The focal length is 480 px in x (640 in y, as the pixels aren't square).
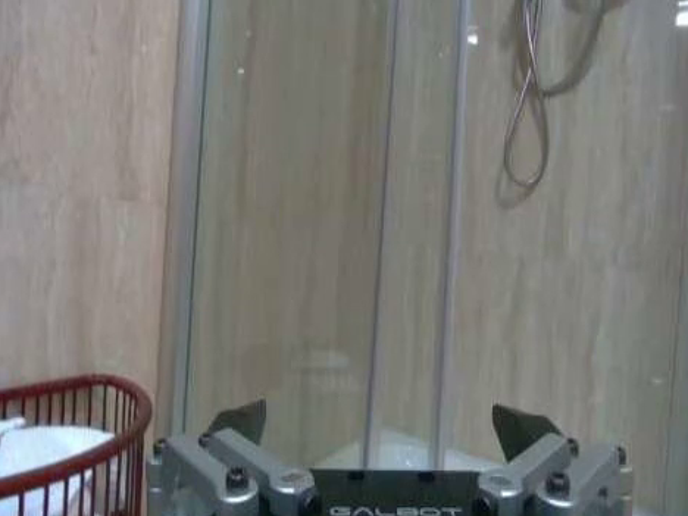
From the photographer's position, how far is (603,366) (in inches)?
47.02

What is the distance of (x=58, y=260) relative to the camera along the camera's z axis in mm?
637

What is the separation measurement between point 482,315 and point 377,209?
31.54 inches

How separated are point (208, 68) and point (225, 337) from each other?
1.084 ft

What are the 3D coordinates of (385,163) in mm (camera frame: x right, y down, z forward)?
(58, -97, 651)

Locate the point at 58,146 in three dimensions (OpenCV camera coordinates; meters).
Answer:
(-0.367, -0.108, 0.626)

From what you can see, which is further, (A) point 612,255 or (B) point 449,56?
(A) point 612,255

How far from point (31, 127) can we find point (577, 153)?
46.70 inches

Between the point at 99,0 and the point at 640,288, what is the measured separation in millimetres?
1217

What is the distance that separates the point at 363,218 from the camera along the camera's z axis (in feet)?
2.17

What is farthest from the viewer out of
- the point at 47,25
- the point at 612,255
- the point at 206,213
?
the point at 612,255

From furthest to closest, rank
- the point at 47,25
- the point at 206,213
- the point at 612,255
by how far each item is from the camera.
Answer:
the point at 612,255 → the point at 206,213 → the point at 47,25

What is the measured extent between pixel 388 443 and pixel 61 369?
0.44 meters

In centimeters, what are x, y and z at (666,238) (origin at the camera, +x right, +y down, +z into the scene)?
(78.2, -3.5, 113.7)

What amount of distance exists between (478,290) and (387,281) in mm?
798

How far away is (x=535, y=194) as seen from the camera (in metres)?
1.29

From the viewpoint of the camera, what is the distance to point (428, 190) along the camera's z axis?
0.62m

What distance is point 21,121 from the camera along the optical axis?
0.59 metres

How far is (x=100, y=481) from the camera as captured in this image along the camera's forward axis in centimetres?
49.1

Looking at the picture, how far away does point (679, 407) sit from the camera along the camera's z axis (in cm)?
108.4

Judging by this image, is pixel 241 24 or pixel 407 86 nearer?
pixel 407 86

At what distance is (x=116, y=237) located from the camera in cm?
70.3

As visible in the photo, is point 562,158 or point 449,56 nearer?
point 449,56
